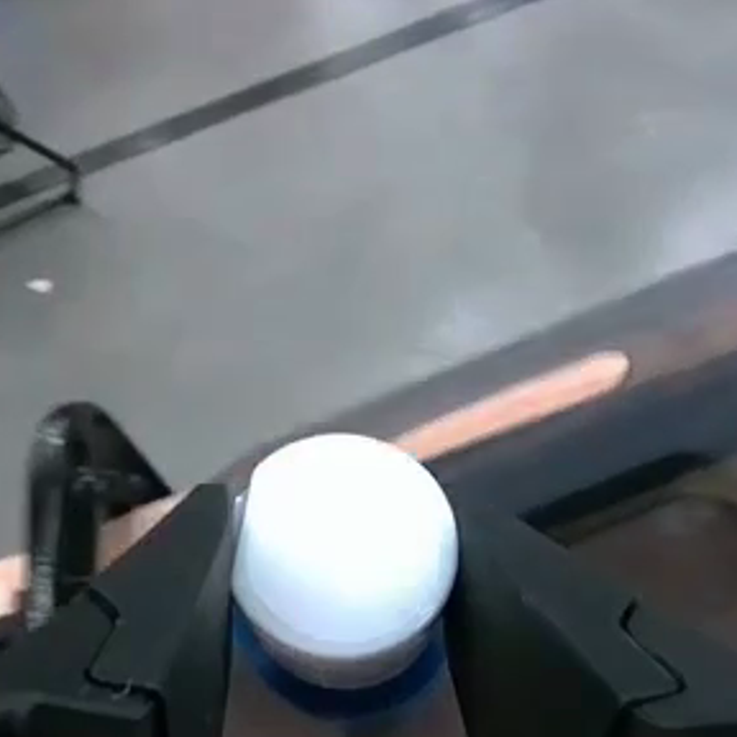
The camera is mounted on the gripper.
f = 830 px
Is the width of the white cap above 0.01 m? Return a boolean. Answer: True
